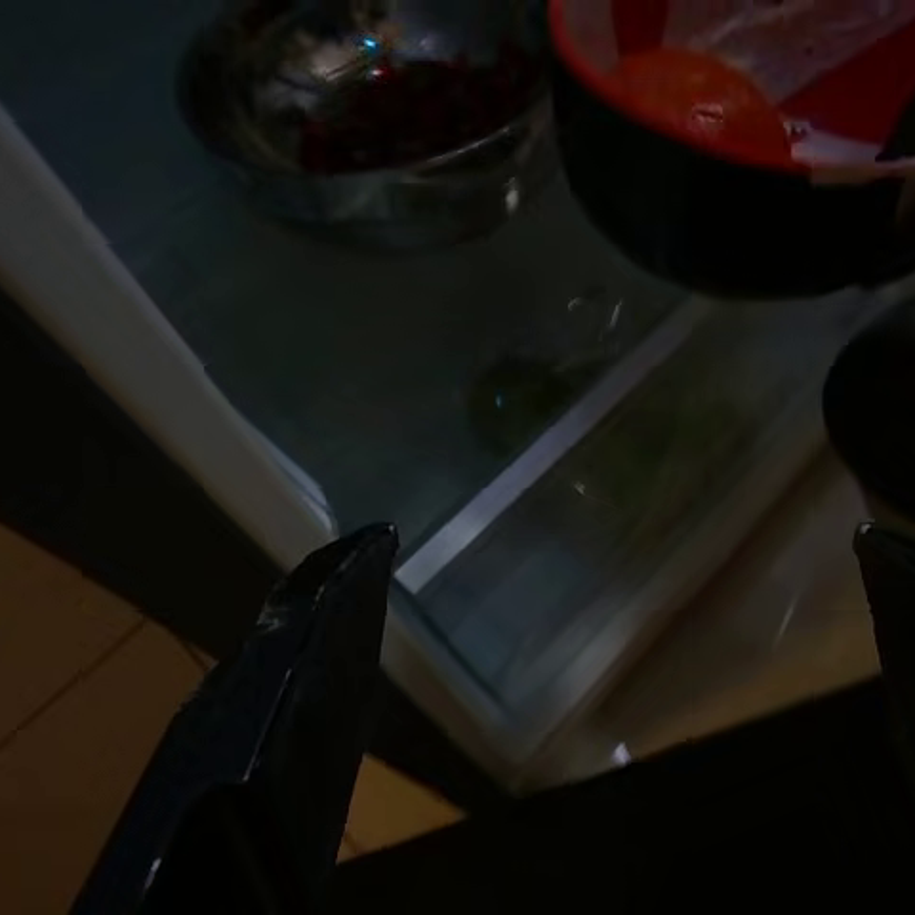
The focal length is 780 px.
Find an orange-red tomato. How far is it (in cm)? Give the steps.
Position in the image: (687, 90)
Endpoints: (619, 62), (783, 129)
Size in the image = sqrt((783 - 619)**2 + (129 - 62)**2) = 177 px
True size ~ 6.6 cm
Distance from the camera = focal length * true size / size in the image = 780 * 6.6 / 177 = 29.1 cm
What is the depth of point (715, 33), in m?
0.28
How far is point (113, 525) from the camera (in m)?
0.17
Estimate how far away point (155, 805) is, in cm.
6.1
